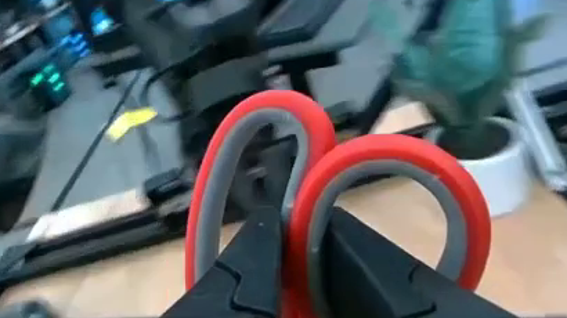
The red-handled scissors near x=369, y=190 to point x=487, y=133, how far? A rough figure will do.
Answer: 16 cm
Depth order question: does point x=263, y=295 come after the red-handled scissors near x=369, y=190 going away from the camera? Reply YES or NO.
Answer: NO
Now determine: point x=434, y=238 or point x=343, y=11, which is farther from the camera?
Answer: point x=343, y=11
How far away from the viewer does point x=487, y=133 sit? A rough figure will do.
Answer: 49 cm
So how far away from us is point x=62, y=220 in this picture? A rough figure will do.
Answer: 73 cm
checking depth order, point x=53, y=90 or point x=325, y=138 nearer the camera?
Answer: point x=325, y=138
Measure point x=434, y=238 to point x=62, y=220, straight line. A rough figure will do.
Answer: 58 cm
